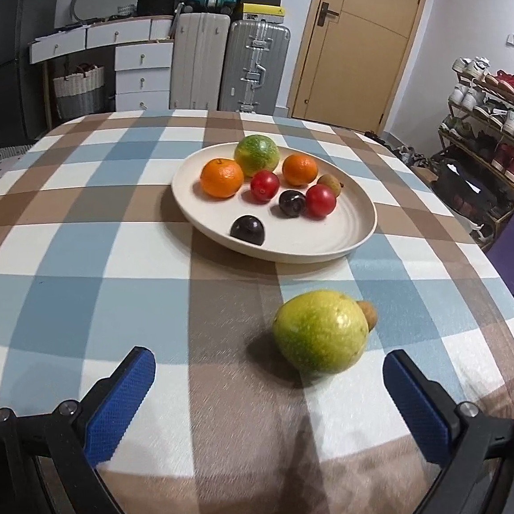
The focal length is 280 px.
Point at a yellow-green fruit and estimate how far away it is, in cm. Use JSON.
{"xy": [321, 332], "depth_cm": 14.7}
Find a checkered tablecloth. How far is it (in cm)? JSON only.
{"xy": [54, 276], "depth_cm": 18.5}
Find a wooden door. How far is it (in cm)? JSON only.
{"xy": [348, 53], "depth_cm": 197.8}
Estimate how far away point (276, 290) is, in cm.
22.5
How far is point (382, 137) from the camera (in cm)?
264.7
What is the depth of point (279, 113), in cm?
240.5
